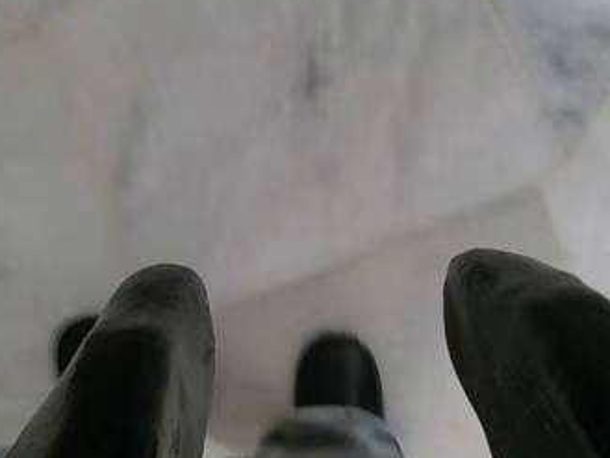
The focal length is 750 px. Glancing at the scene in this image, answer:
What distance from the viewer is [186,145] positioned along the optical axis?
66.9 centimetres

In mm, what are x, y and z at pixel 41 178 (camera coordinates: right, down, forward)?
(-246, -46, 682)

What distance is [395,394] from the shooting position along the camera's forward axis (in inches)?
25.34

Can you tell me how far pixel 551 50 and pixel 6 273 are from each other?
1.715 feet

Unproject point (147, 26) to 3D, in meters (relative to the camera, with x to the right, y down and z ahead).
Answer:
(-0.146, -0.186, 0.677)

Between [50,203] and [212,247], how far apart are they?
0.16 m

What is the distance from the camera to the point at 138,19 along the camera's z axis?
26.70 inches

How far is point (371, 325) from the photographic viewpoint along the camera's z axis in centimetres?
64.6

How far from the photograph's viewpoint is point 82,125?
679 mm

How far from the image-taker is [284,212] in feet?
2.16

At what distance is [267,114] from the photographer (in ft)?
2.17

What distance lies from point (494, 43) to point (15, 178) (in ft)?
1.47

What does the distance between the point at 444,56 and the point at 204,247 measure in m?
0.27

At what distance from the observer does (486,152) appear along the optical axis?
25.27 inches

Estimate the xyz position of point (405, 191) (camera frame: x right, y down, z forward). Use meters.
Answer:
(0.084, -0.032, 0.647)

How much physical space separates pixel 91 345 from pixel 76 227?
625mm

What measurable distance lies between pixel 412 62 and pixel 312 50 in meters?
0.09

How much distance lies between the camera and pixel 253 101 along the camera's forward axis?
664 mm
